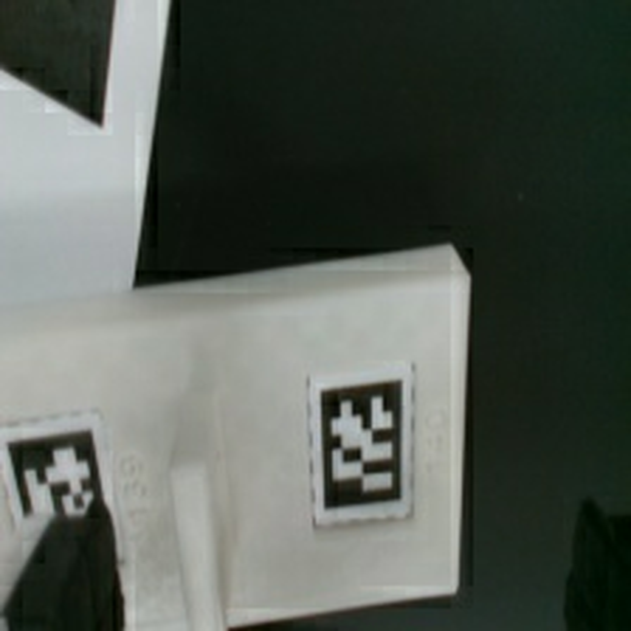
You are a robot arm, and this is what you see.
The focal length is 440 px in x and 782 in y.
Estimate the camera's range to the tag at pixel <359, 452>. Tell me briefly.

Depth: 4.4 inches.

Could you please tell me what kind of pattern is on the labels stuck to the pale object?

Black and white blocky squares

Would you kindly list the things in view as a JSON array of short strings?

["pale block-like object with a raised ridge", "two black and white tags", "white sheet-like piece", "dark surface", "dark gripper fingertips"]

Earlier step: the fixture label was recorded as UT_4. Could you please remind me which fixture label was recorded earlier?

The recorded fixture label was UT_4.

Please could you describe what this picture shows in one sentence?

A pale object with a raised ridge and two black and white tags lies on a dark surface beside a white sheet-like piece, with dark gripper tips at the lower edges.

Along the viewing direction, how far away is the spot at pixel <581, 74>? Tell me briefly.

Depth: 4.2 inches.

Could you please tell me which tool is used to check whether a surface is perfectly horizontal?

A spirit level

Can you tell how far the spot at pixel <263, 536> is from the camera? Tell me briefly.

Looks like 4.5 inches.

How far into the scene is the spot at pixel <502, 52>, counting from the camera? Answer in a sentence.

It's about 4.1 inches away.

